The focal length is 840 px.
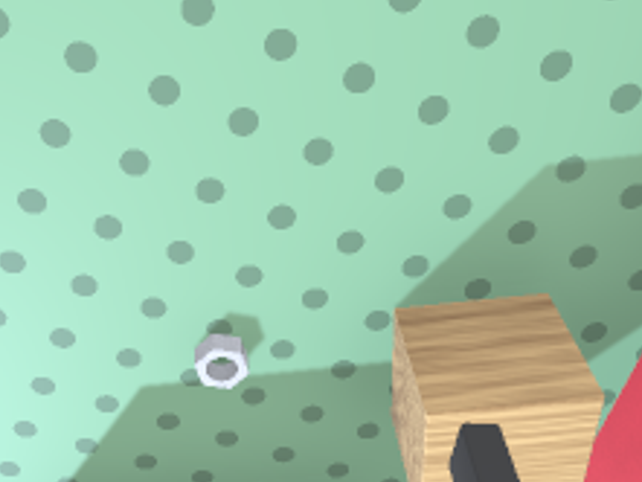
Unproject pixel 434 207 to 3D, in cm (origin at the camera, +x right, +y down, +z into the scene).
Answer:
(2.6, -0.7, 20.5)

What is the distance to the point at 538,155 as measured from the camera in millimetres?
201

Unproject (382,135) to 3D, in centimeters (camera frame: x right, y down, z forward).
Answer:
(1.3, -2.3, 19.3)

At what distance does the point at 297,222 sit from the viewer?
0.664 feet

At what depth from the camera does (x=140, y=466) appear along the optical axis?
0.795 ft

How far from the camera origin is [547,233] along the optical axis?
0.213 meters

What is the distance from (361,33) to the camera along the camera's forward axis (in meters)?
0.179

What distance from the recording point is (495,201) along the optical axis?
8.12 inches

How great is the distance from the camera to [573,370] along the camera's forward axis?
0.198 meters

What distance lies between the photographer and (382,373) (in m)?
0.232

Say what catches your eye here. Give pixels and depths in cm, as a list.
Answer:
- cube (492, 381): 19.6 cm
- nut (222, 370): 22.2 cm
